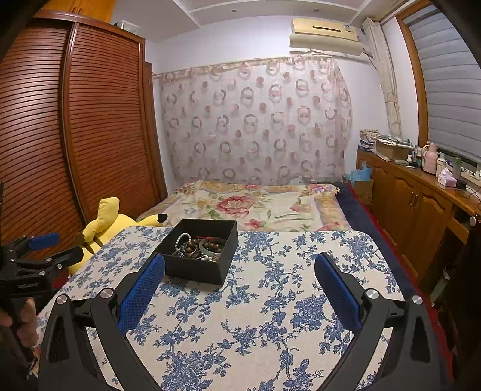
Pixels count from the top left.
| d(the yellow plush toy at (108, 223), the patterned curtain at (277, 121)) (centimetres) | 191 |
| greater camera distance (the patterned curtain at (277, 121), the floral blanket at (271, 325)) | patterned curtain |
